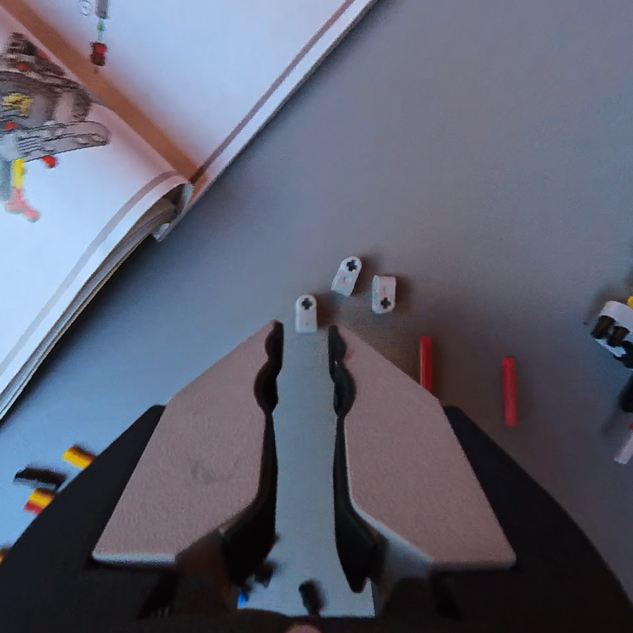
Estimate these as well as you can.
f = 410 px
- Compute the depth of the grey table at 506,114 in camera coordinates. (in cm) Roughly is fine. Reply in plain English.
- It's roughly 19 cm from the lens.
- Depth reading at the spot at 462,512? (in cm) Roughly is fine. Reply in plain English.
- Around 7 cm.
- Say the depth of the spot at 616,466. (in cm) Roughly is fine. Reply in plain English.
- The spot at 616,466 sits about 20 cm away.
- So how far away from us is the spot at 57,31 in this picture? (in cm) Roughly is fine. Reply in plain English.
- Approximately 16 cm.
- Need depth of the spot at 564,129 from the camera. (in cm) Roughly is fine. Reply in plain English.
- Somewhere near 19 cm.
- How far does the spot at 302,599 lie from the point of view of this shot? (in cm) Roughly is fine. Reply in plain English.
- That's 17 cm.
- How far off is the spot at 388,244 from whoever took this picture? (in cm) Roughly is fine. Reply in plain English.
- 18 cm, roughly.
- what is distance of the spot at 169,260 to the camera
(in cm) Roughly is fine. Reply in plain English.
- I'd say 17 cm.
